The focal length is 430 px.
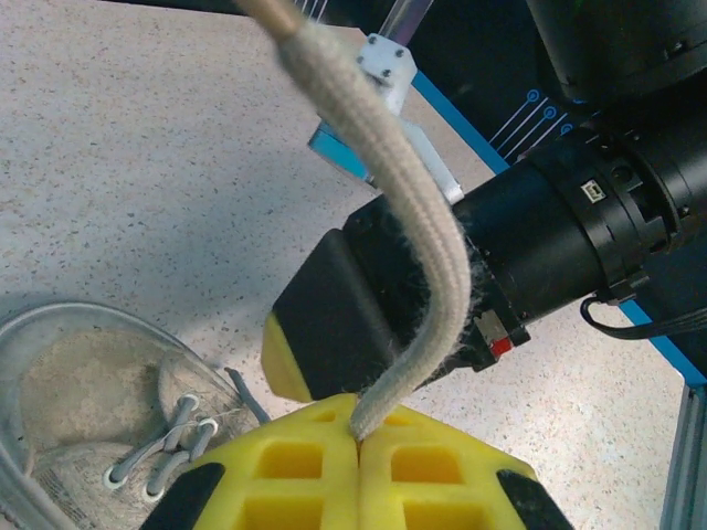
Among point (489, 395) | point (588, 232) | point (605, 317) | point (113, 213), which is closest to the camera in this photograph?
point (588, 232)

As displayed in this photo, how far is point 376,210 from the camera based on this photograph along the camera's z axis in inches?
5.66

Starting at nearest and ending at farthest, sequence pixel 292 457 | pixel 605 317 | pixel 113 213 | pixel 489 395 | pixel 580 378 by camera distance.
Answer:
pixel 292 457
pixel 113 213
pixel 489 395
pixel 580 378
pixel 605 317

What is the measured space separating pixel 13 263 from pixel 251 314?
5.55 inches

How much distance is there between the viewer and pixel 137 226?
0.974 ft

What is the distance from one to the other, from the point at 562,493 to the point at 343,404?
0.35 m

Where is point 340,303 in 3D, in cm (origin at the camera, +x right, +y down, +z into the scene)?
(-0.4, 1.3, 14.1)

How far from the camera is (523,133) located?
0.68 meters

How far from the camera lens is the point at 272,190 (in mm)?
384

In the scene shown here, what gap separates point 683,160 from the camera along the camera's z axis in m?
0.13

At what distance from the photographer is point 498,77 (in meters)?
0.68

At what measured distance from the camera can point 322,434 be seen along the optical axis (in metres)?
0.07

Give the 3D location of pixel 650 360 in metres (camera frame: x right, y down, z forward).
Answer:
(0.378, 0.123, 0.543)

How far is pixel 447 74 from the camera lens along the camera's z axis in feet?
2.38

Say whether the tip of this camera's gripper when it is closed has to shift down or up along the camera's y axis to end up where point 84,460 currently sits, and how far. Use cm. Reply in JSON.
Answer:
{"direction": "down", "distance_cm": 4.4}

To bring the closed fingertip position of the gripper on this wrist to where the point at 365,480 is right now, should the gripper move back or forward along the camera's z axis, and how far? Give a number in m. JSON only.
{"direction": "back", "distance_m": 0.032}

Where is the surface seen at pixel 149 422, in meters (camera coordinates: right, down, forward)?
(-0.095, 0.074, 0.199)

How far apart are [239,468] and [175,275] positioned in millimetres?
250

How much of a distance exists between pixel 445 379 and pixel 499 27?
564 millimetres

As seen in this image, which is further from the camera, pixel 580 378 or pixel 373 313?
pixel 580 378

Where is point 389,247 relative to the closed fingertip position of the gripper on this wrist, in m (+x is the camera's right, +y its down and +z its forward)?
(0.011, -0.040, 0.048)

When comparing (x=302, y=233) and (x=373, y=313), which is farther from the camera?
(x=302, y=233)

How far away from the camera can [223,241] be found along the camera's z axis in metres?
0.33

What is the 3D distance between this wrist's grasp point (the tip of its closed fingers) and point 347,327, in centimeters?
4.9

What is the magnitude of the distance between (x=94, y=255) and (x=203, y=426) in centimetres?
14.7

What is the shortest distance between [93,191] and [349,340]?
25.0 centimetres
